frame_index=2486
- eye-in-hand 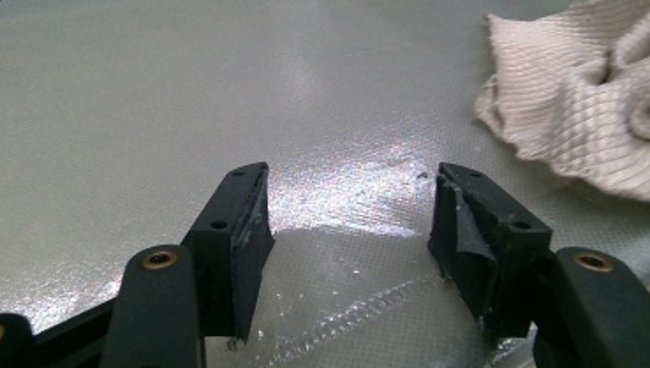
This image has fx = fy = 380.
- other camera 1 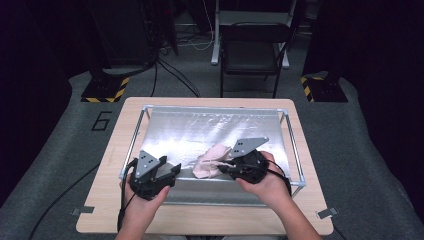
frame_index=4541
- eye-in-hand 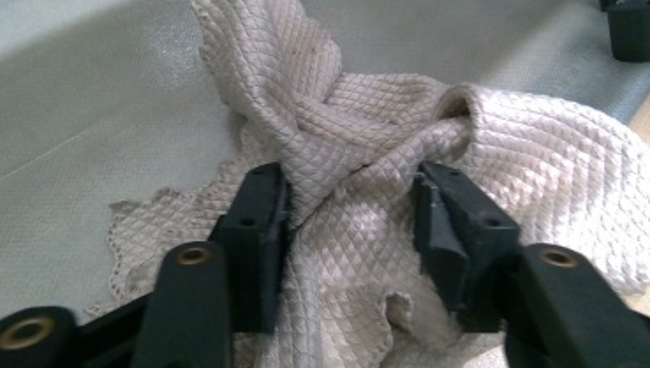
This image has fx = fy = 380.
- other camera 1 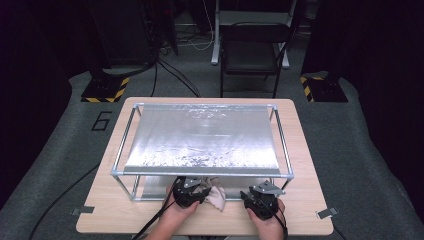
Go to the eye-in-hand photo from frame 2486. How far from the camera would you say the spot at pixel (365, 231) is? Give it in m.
0.154 m
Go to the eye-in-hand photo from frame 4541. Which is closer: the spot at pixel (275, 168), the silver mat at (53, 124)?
the spot at pixel (275, 168)
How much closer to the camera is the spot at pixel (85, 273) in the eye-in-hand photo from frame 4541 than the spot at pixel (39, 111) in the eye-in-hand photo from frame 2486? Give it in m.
0.105 m
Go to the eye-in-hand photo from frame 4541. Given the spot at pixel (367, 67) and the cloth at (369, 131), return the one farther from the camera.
the spot at pixel (367, 67)
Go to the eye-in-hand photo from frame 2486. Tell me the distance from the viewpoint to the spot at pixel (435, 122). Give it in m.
0.204 m
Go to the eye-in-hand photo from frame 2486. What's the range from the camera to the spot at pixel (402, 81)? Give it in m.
0.227 m
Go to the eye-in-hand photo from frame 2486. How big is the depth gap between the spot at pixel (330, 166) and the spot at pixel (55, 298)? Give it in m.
0.057 m
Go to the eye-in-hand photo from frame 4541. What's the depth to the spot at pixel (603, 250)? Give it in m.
0.090 m
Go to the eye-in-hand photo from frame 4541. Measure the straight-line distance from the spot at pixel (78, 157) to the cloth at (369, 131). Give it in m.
0.088 m
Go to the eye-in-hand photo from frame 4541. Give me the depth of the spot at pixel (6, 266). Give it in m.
0.098 m
